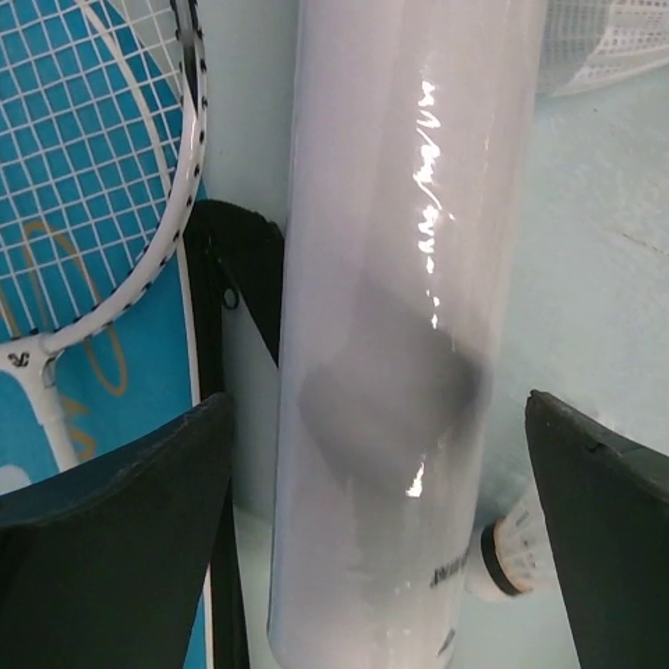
Which side of the white shuttlecock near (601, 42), right or left from the camera's view, can a gripper come in from sideways with no risk of bumping the white racket? Right
If the white racket and the white shuttlecock were packed in a box in reverse order from how the photo shows them, which side would the white racket be on, left or right? Right
